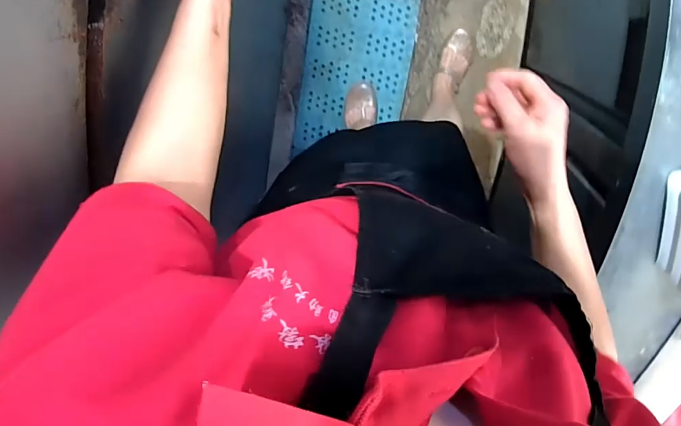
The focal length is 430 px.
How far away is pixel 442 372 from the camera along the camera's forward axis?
0.17m

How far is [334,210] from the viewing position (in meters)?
0.26

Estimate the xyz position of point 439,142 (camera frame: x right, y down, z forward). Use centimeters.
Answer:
(17.4, -11.8, 72.4)

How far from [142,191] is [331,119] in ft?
3.27

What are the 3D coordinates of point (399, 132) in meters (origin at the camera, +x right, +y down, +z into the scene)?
(0.102, -0.135, 0.716)

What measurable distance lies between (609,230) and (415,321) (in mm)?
372

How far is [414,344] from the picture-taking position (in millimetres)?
205

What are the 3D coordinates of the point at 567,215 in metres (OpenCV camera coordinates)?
(0.201, 0.011, 0.341)

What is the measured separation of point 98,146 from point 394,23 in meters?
0.91

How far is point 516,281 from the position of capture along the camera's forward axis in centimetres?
24.7

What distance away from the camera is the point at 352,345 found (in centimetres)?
19.1

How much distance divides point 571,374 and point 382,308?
0.381 feet

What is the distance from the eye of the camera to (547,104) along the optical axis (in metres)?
0.34

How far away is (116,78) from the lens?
385 mm

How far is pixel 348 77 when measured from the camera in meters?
1.16

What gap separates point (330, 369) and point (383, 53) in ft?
3.52

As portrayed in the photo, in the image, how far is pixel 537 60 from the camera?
842 millimetres

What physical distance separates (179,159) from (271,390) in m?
0.21
